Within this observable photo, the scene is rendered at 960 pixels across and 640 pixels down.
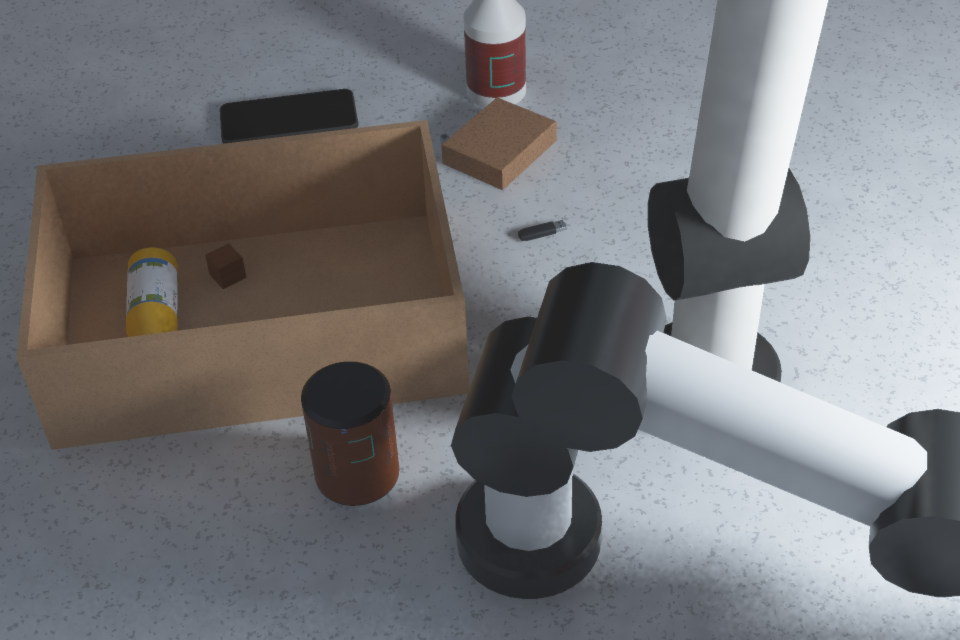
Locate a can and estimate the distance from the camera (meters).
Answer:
(351, 432), 1.153 meters

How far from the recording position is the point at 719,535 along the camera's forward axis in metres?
1.19

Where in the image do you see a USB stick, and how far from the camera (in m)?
(541,230), 1.457 m

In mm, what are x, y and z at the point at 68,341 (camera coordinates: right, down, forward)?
(-396, 21, 1373)

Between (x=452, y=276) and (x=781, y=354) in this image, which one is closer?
(x=452, y=276)

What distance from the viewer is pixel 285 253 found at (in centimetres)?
145.2

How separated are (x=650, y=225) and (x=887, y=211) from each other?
1.283 feet

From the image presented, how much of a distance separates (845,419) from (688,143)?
618mm

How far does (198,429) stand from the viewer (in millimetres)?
1291

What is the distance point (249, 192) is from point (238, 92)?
10.56 inches

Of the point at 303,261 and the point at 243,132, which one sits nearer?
the point at 303,261

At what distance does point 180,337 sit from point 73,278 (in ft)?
0.92

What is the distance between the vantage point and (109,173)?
1.39m

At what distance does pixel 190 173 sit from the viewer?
140.3 cm

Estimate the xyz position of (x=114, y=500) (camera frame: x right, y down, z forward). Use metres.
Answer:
(-0.317, 0.157, 1.238)

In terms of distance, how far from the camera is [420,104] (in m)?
1.63

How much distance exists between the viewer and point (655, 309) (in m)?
1.02

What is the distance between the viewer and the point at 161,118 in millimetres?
1625

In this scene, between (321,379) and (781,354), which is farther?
(781,354)
